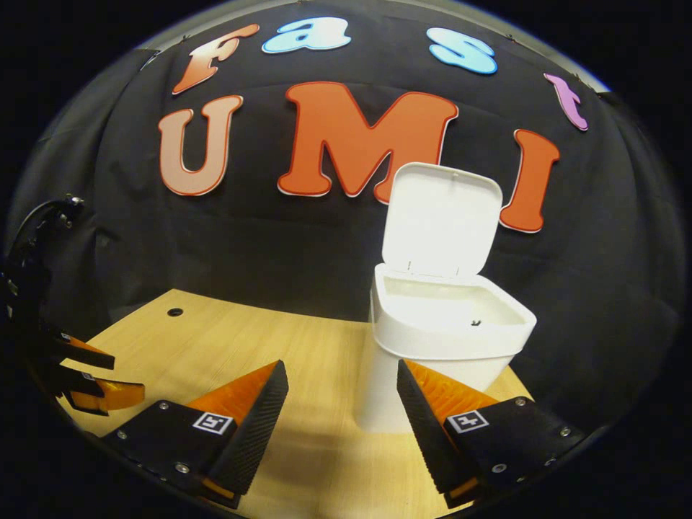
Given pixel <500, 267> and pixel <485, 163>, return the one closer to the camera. Pixel <485, 163>.
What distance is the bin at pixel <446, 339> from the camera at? 20.6cm.
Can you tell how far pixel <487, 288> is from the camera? 33.3cm.
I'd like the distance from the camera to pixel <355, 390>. 41.8cm.
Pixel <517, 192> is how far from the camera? 43.1cm.
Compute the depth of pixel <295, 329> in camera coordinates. 60.5cm.
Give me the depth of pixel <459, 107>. 36.2cm.
